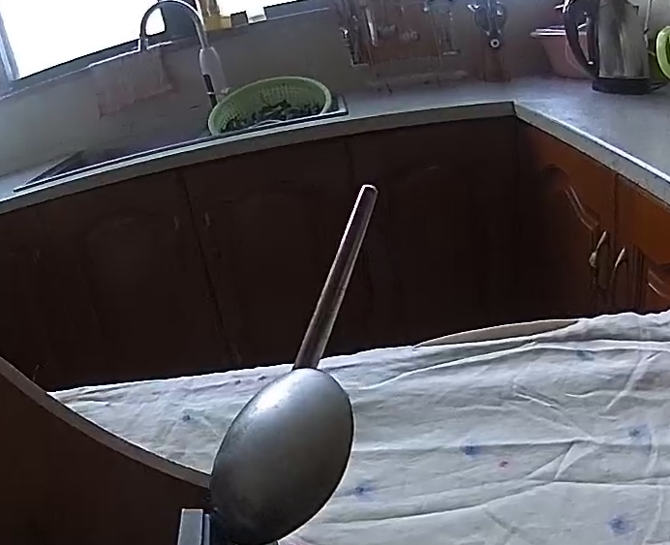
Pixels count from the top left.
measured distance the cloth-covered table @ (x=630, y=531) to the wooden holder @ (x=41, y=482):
0.25 m
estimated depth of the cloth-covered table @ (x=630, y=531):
0.24 m
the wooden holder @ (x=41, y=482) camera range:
0.12 m
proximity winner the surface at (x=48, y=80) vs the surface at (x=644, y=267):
the surface at (x=644, y=267)
